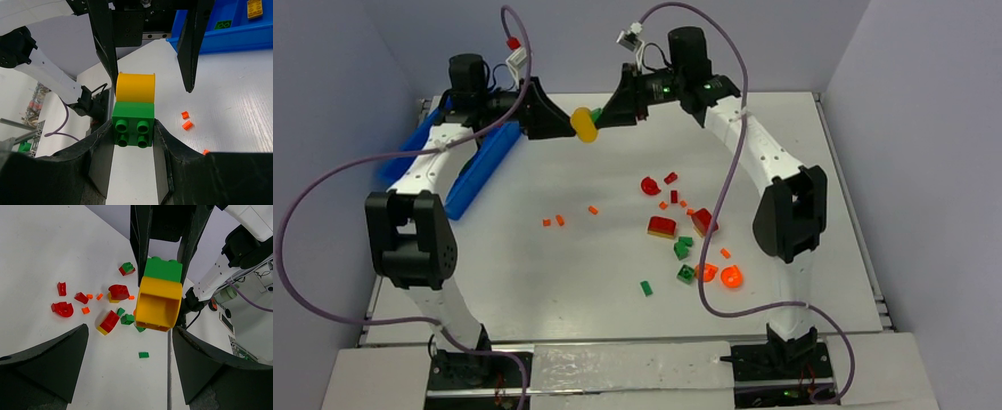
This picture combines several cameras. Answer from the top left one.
Operator: Test: the green brick at (133, 119) width greater than 1.4 cm? Format: JSON
Robot: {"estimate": true}
